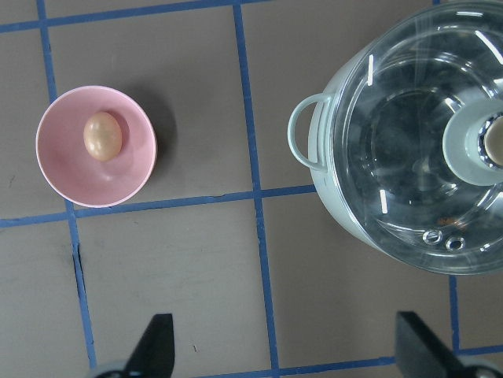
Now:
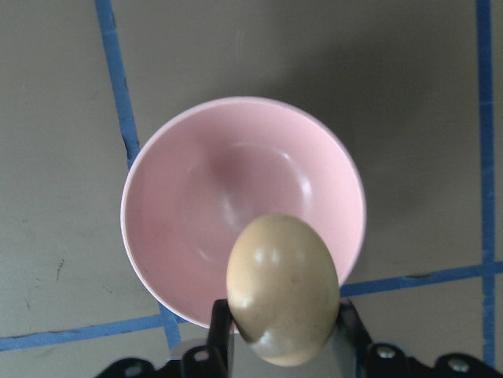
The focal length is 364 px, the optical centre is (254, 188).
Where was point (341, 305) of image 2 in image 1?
on the gripper
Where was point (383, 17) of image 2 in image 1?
[189, 50]
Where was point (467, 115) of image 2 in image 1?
[238, 103]
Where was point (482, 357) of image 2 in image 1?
[258, 252]
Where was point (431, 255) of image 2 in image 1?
[222, 184]
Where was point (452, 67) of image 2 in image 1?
[228, 77]
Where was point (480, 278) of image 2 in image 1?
[253, 199]
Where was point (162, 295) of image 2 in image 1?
[54, 181]
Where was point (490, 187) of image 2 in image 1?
[254, 144]
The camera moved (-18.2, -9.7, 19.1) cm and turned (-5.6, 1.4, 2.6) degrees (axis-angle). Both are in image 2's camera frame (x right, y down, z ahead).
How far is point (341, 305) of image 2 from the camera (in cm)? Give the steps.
Match in image 1: it moves with the camera, so can't triangulate
Depth by eye ≈ 14.9 cm
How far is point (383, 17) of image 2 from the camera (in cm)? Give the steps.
Match in image 1: (189, 50)
Lens distortion: small
With the camera's turn undone = (189, 50) rotated by (5.6, -1.4, -2.6) degrees = (169, 10)
Disparity in x = 169 - 383 = -214 px
Pixels from centre = 169 - 254 = -85 px
Depth = (focal length * move right - pixels from centre * move ahead) / disparity = (364 * (-18.2) - (-85) * 19.1) / (-214) = (-6624.8 - (-1623.5)) / (-214) = -5001.3 / (-214) = 23.4 cm
